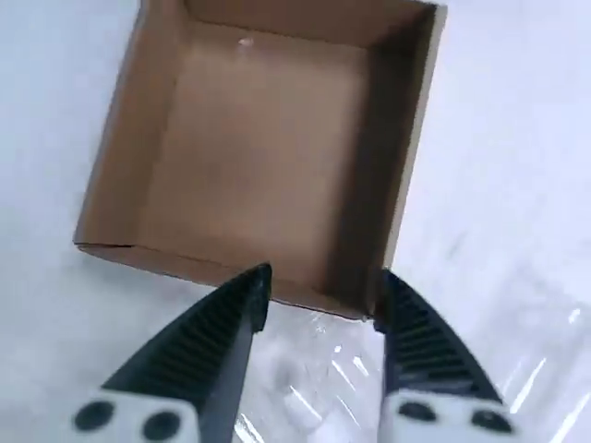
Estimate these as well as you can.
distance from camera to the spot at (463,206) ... 23.8 centimetres
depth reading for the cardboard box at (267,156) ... 26.0 centimetres
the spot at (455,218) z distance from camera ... 23.8 centimetres
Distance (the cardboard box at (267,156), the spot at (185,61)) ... 8.4 centimetres
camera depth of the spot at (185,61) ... 27.1 centimetres
